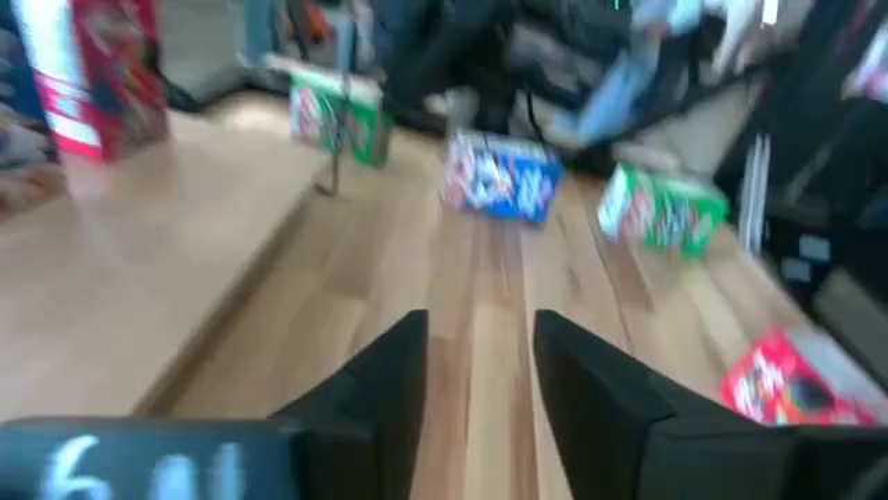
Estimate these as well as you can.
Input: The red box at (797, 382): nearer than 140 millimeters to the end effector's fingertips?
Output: No
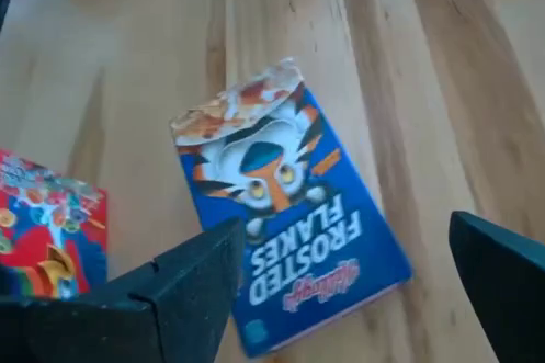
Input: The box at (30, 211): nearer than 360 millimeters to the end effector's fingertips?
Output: Yes
